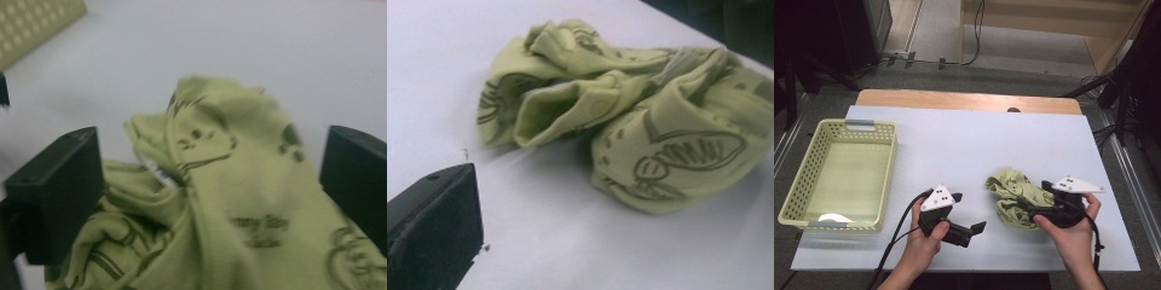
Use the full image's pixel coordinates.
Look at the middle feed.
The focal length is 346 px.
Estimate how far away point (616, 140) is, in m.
0.19
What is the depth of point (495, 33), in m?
0.31
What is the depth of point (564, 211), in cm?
19.4
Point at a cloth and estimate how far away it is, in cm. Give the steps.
Pixel: (635, 122)
Edges: (500, 52), (759, 161)
Size in pixels = √((759 − 500)² + (161 − 52)²) = 281 px
True size ≈ 15.9 cm
Distance from the camera = focal length × true size ÷ size in pixels = 346 × 15.9 ÷ 281 = 19.6 cm
